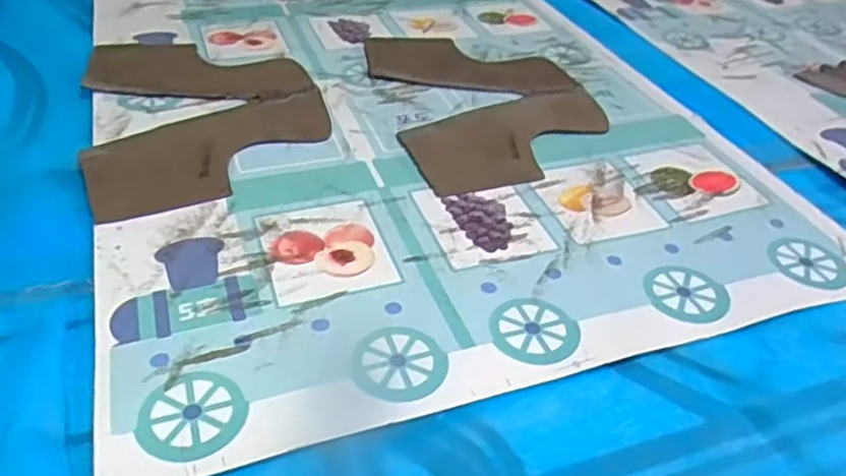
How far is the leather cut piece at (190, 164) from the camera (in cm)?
39.1
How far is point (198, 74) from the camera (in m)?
0.463
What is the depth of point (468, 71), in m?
0.498
